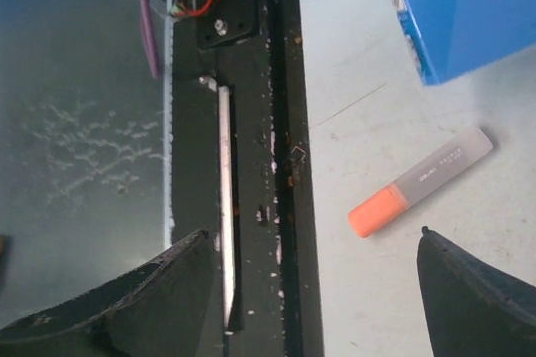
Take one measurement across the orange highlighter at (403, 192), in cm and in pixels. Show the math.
Real size ≈ 11.8 cm
Endpoints: (353, 229), (485, 135)
Apparent size = sqrt((485 - 353)^2 + (229 - 135)^2) = 162 px
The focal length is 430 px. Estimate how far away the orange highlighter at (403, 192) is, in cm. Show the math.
Depth = focal length * real size / apparent size = 430 * 11.8 / 162 = 31.3 cm
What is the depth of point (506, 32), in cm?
24.3
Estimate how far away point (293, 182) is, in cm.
38.3
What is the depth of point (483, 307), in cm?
9.1
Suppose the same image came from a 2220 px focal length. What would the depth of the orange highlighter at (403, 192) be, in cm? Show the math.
Depth = focal length * real size / apparent size = 2220 * 11.8 / 162 = 161.7 cm
